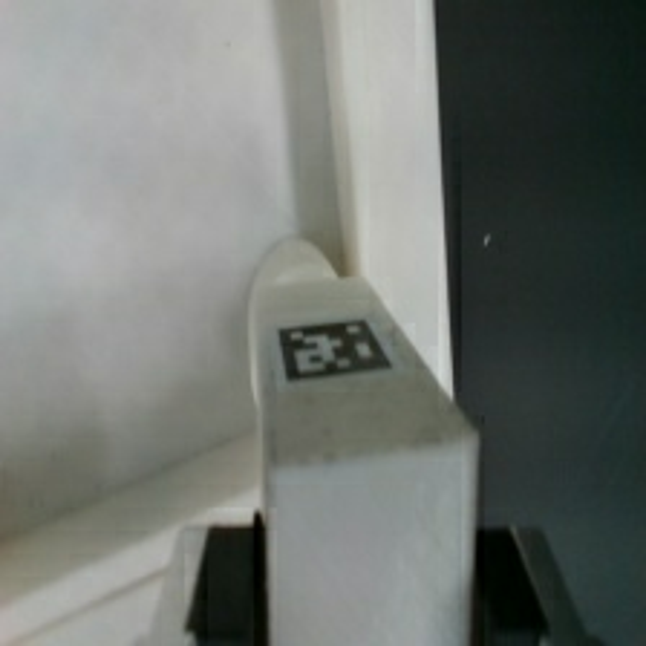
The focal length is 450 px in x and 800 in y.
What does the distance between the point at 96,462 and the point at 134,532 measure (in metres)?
0.026

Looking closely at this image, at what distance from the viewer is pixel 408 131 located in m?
0.130

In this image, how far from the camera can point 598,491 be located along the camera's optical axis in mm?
199

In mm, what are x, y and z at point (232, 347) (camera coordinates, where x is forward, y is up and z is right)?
(155, -6, -33)

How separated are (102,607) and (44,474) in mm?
37

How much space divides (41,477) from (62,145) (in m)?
0.061

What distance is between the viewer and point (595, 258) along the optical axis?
0.597 feet

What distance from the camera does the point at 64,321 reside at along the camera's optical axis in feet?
0.475

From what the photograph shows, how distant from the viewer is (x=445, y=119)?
6.38 inches

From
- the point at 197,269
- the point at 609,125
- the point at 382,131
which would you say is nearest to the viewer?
the point at 382,131

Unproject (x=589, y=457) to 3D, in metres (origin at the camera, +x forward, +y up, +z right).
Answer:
(0.196, -0.033, 0.112)

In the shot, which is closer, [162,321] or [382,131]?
[382,131]

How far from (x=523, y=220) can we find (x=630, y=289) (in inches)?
2.11

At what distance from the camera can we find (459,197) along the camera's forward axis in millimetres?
167

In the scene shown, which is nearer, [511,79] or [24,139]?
[24,139]

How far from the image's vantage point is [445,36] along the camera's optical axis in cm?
15.8

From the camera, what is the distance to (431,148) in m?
0.131

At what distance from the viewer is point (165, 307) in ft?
0.491

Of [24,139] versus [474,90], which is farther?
[474,90]

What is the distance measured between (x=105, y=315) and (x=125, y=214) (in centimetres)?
2.0

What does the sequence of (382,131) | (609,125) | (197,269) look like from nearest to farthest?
(382,131), (197,269), (609,125)

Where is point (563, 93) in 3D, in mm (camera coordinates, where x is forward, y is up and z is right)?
(169, 47, 87)

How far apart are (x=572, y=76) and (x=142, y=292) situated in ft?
0.520
